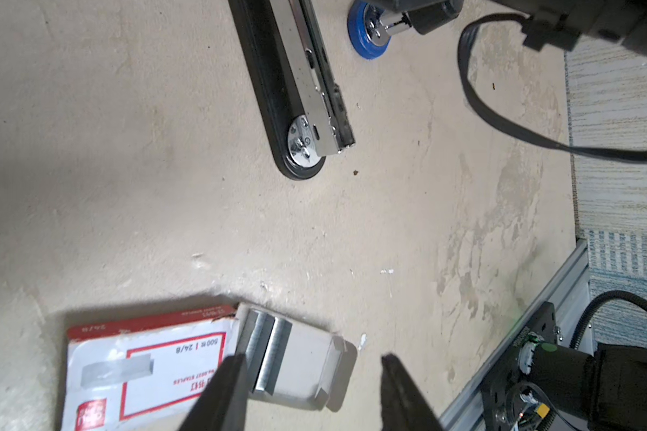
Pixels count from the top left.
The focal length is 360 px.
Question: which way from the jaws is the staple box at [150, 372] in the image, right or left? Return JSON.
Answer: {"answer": "left"}

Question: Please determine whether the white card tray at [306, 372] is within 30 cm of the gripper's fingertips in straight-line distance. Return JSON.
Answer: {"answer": true}

